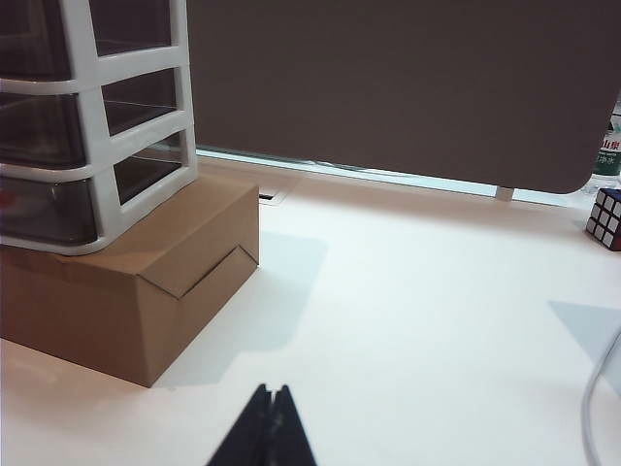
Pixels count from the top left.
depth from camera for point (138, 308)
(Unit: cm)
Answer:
27.4 centimetres
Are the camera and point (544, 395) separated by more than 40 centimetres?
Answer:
no
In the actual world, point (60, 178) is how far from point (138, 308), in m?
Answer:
0.089 metres
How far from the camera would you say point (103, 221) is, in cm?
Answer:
28.4 centimetres
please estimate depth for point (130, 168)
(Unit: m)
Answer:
0.343 metres
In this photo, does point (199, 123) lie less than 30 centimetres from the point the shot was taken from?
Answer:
no
